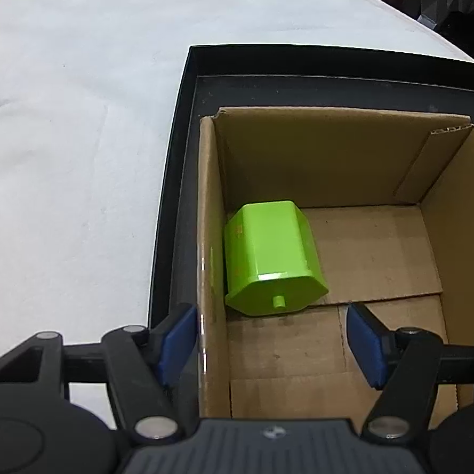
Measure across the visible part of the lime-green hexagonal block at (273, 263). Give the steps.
Actual span: about 6.2 cm
Edge pixels: (268, 202), (278, 313)
Span in the image = sqrt((278 - 268)^2 + (313 - 202)^2) = 111 px
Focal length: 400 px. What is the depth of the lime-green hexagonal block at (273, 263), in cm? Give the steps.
Depth = focal length * actual span / span in the image = 400 * 6.2 / 111 = 22.3 cm
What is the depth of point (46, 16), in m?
0.401
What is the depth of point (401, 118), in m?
0.205
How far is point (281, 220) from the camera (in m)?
0.218
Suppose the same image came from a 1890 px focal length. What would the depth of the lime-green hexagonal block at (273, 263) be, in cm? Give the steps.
Depth = focal length * actual span / span in the image = 1890 * 6.2 / 111 = 105.6 cm
